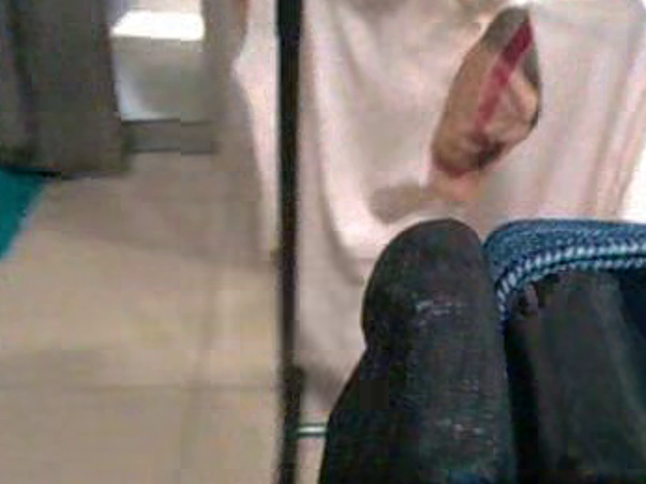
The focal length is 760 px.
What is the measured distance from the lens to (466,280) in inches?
2.96

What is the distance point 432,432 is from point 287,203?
0.757 m

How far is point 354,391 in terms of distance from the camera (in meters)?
0.073

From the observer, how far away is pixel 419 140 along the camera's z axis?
0.674 metres

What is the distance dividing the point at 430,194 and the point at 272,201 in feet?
0.726

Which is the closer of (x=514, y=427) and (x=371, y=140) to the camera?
(x=514, y=427)

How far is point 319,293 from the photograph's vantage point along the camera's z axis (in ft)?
2.846

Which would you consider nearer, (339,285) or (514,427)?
(514,427)

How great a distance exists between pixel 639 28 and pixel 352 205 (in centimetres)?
32.5

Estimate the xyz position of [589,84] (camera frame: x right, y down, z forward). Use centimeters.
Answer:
(23.9, -14.1, 65.2)

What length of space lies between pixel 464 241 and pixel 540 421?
2.6cm

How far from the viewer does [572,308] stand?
74 millimetres

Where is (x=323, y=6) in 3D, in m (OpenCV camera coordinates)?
(0.000, -0.217, 0.694)

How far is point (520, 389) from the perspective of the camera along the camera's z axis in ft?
0.227

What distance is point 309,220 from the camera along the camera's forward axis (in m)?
0.822

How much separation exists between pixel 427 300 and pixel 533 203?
2.268ft

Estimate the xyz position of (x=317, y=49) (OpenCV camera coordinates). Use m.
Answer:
(-0.005, -0.182, 0.716)

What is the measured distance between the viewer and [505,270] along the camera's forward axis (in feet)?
0.302

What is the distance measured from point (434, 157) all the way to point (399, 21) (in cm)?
12.6

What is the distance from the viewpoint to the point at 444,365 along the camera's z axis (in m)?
0.064
